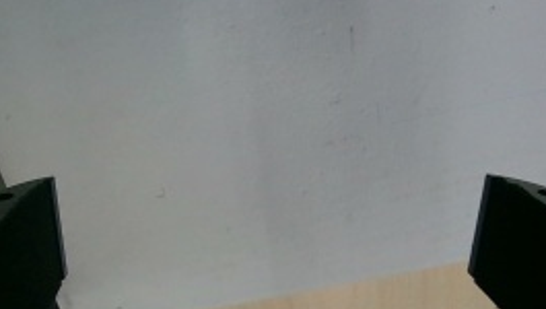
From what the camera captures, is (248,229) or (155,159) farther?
(248,229)

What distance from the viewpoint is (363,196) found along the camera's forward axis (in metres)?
0.32

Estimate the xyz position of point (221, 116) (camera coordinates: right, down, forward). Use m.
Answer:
(-0.033, -0.024, 0.282)

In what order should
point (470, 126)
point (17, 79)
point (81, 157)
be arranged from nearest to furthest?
point (17, 79) < point (81, 157) < point (470, 126)

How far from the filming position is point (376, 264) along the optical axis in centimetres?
33.8

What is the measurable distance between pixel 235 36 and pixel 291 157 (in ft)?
0.28

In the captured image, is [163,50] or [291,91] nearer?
[163,50]

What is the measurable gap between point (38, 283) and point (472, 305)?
1.223ft

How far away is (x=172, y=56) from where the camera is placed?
26.5 cm

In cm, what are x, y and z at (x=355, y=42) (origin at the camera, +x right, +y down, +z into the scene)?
(4.8, -6.7, 27.9)

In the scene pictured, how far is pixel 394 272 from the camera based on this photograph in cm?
34.2

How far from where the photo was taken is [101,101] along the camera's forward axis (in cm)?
26.8

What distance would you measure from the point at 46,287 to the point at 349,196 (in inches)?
9.76

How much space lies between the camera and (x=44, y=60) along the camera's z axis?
0.25 metres

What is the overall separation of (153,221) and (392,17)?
7.85 inches

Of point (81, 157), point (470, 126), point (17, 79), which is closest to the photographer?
point (17, 79)

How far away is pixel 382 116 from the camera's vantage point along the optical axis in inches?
11.71

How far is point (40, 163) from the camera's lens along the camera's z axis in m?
0.28

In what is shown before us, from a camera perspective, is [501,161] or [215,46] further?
[501,161]

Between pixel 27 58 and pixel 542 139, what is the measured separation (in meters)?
0.33

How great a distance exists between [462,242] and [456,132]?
8.5 cm

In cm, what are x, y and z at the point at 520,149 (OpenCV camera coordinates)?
(16.3, -0.3, 31.9)

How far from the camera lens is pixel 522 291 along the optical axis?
90 mm
